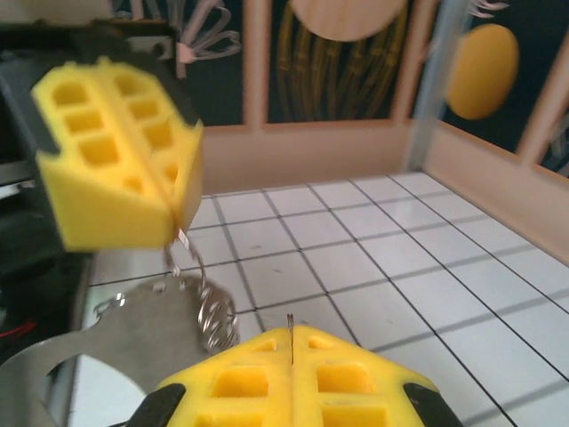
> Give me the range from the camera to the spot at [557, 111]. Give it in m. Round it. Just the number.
0.58
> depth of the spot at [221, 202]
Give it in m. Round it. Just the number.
0.66
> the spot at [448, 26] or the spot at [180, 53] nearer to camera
spot at [180, 53]
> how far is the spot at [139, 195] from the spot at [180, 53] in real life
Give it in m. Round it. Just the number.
0.60
